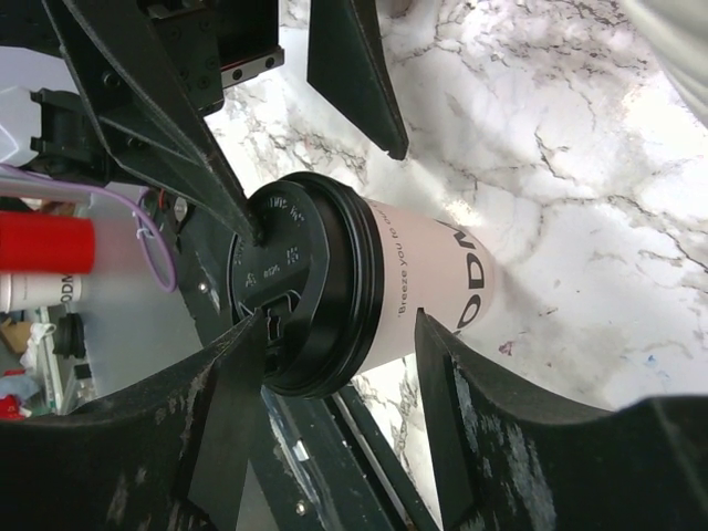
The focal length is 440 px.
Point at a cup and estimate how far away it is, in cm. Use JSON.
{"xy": [340, 276], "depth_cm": 14.4}
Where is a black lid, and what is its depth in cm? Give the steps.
Location: (313, 276)
Endpoints: (295, 394), (316, 175)
Apparent span = sqrt((316 - 295)^2 + (394 - 175)^2) = 220 px
Actual span ≈ 8.0 cm
Distance = focal length * actual span / apparent span = 440 * 8.0 / 220 = 16.0 cm
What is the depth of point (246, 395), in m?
0.119
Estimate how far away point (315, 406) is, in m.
0.338
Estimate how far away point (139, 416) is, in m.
0.067
